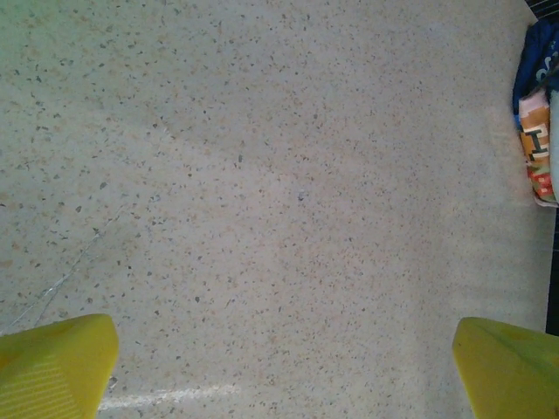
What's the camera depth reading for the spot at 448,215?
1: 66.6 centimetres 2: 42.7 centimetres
2
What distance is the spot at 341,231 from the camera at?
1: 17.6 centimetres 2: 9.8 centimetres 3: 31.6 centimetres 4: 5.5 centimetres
3
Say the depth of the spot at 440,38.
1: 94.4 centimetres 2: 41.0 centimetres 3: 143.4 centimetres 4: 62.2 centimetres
2
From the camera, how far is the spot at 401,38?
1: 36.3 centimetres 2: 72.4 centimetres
1
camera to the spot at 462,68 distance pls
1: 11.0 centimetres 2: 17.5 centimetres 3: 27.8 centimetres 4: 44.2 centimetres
4
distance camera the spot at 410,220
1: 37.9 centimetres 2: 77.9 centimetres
1
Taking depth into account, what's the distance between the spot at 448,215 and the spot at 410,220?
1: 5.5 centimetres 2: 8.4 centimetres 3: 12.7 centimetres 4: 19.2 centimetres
2
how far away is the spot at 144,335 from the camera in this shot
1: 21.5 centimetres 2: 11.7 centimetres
1
